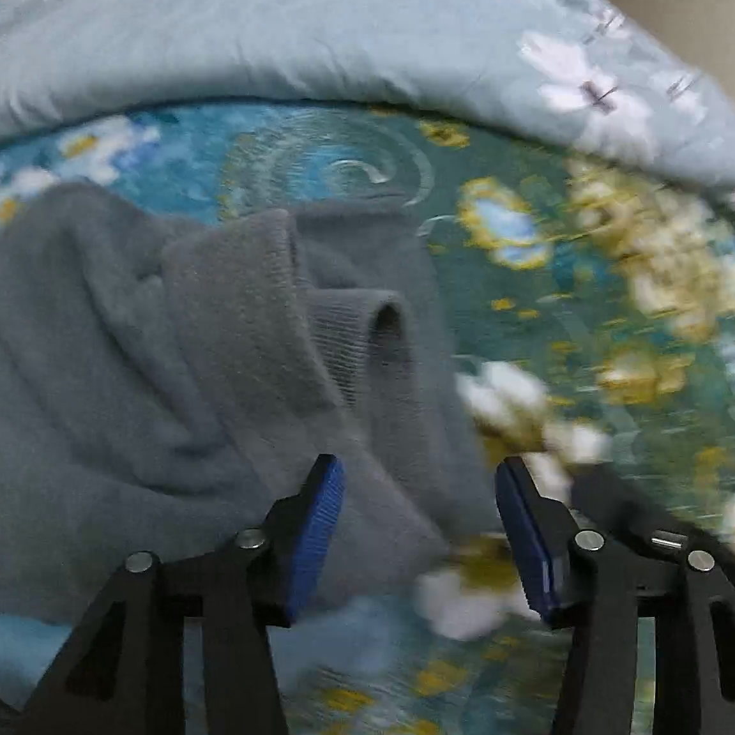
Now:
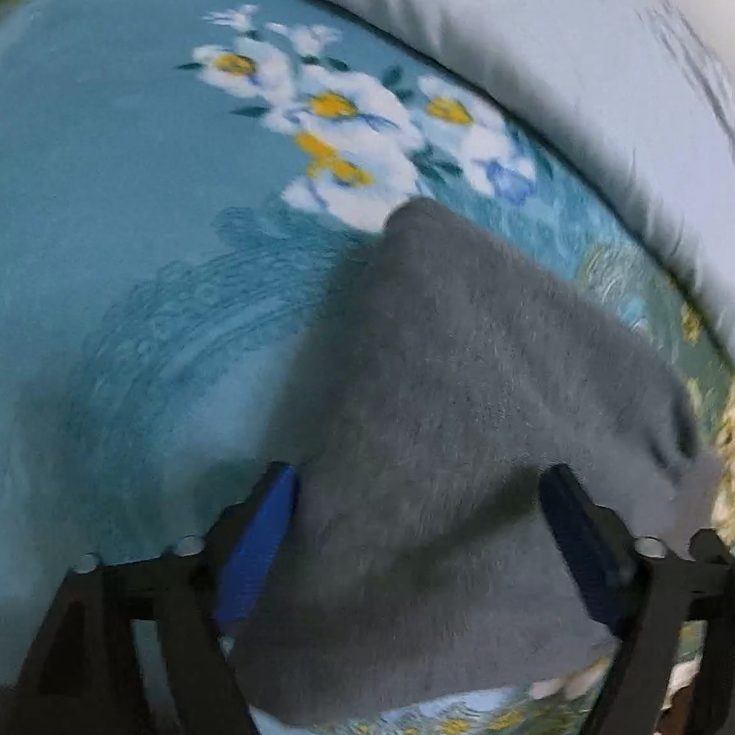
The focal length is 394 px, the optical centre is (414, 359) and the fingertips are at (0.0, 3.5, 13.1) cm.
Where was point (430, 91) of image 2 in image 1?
[64, 145]
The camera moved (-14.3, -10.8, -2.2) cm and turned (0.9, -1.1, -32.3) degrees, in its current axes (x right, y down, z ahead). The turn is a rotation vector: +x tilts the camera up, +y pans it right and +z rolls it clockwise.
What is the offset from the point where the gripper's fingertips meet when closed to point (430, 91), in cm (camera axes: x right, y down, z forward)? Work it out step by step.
Match in image 1: (64, 145)
Lens distortion: too large to triangulate
Estimated depth: about 19.9 cm
Right of the camera: about 1.0 cm
Down from the camera: about -16.3 cm
From the fingertips = (right, down, depth) - fingertips = (1.0, -16.3, 19.9) - (0.0, 3.5, 13.1) = (1.0, -19.8, 6.8) cm
Between the fingers? no
